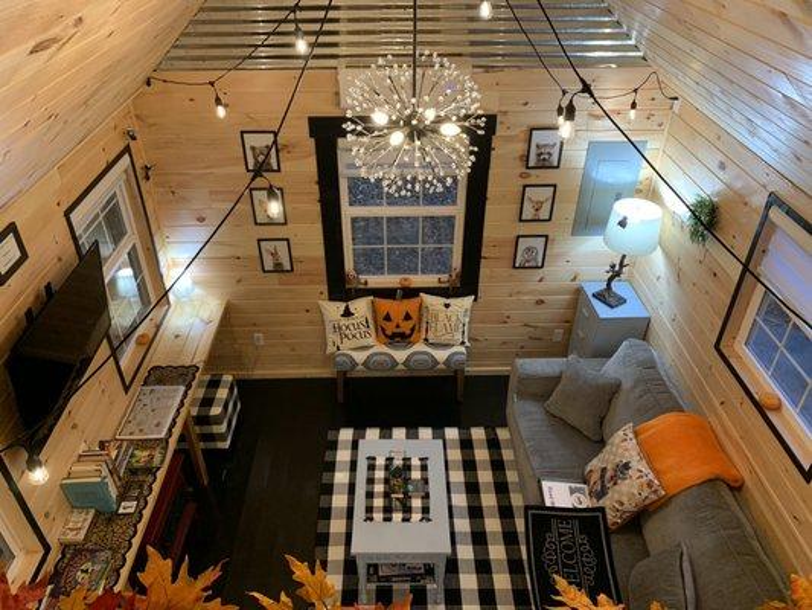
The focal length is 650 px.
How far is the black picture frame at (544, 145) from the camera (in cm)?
421.9
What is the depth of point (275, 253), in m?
4.590
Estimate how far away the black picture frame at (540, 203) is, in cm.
444.1
